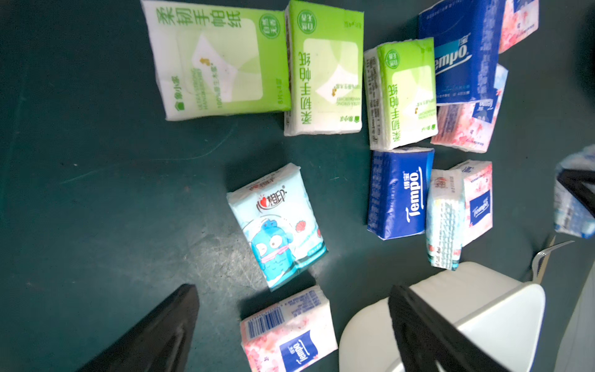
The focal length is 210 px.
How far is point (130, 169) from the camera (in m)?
0.130
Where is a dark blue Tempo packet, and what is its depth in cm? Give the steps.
Position in the image: (401, 167)
Endpoints: (370, 190), (427, 195)
Size in the image = √((427 − 370)² + (195 − 190)²) = 57 px
Real size ≈ 4.8 cm
Distance from the camera = focal length × real size ÷ size in the image = 210 × 4.8 ÷ 57 = 17.7 cm
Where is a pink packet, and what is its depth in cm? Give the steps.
Position in the image: (476, 169)
Endpoints: (470, 160), (482, 234)
Size in the image = √((482 − 470)² + (234 − 160)²) = 75 px
Real size ≈ 7.4 cm
Distance from the camera = focal length × real size ÷ size in the image = 210 × 7.4 ÷ 75 = 20.7 cm
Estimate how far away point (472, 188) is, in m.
0.199
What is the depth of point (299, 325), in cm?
16.6
